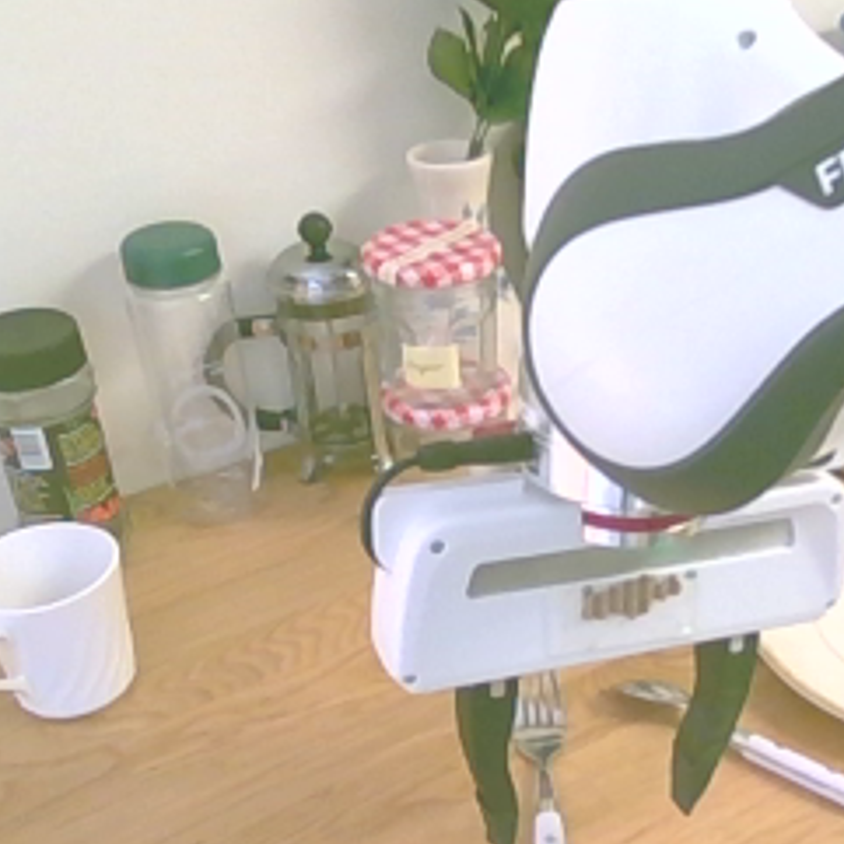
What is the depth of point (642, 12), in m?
0.420
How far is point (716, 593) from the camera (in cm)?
55.7
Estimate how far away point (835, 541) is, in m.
0.562
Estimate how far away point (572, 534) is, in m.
0.517
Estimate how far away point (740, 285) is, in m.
0.327
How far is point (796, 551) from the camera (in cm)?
56.2
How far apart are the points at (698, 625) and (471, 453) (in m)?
0.124
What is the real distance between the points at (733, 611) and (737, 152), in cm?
26.5
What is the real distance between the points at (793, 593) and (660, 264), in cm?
25.9
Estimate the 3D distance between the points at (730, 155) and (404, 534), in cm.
21.5
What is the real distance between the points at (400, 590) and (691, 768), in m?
0.180
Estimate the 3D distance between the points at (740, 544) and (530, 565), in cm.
9.0
